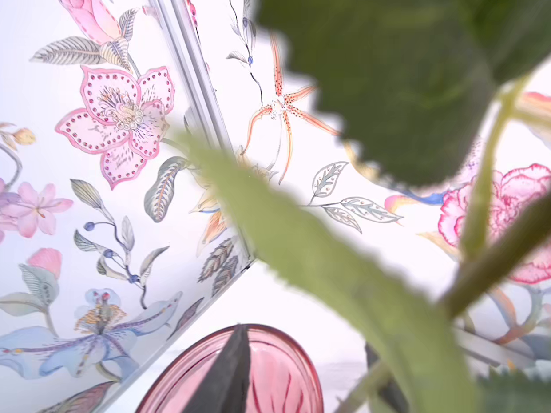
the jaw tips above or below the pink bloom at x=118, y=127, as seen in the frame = below
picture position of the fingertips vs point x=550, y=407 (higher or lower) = higher
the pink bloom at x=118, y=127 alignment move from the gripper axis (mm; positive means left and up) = +268, -42
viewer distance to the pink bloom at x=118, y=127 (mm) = 421
